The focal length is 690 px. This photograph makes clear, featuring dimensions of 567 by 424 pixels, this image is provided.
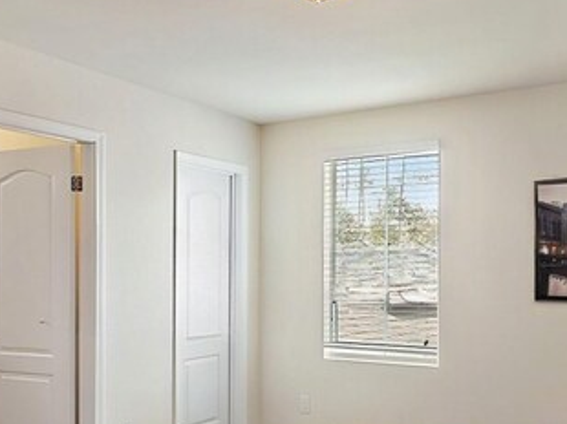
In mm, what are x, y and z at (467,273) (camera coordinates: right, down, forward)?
(1265, 421, 4630)

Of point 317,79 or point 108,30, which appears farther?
point 317,79

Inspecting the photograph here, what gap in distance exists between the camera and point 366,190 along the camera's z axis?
5207mm

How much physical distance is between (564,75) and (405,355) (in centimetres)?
219

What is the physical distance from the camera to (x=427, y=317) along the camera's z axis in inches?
191

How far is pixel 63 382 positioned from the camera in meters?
4.29

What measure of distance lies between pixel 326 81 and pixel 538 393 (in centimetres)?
242

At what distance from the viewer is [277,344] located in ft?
18.0

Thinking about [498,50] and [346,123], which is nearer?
[498,50]

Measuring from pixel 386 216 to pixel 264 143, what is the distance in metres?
1.24

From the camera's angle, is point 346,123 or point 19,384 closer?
point 19,384

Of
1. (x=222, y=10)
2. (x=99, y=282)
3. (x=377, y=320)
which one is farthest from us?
(x=377, y=320)

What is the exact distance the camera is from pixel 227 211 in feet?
18.0

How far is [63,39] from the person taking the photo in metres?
3.83

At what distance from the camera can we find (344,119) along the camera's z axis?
528 centimetres

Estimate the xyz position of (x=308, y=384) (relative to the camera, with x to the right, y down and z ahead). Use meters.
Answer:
(0.20, 1.35, 5.30)

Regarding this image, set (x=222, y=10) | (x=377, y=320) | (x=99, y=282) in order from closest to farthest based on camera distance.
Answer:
(x=222, y=10)
(x=99, y=282)
(x=377, y=320)

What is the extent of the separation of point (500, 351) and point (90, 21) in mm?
3124

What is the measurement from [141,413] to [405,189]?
2389 millimetres

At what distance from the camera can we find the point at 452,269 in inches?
185

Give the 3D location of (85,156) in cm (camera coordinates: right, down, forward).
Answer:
(-119, -33, 438)

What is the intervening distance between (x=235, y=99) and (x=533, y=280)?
2.38 m

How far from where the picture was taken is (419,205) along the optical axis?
4940 mm
